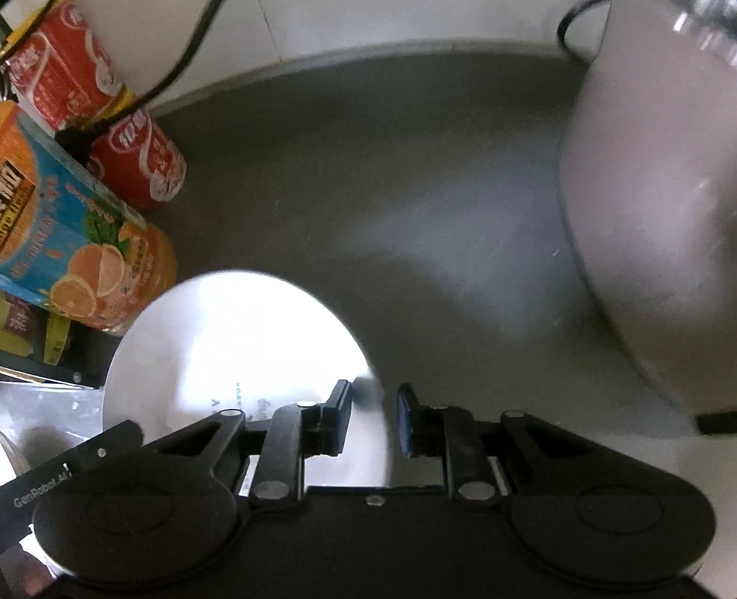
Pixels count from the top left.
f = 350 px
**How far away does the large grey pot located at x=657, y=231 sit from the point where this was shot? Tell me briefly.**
About 101 millimetres.

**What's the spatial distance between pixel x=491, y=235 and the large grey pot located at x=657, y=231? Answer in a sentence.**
It's about 109 millimetres.

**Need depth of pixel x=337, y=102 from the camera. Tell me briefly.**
Maybe 234 millimetres.

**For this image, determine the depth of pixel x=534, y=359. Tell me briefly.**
Depth: 177 millimetres.

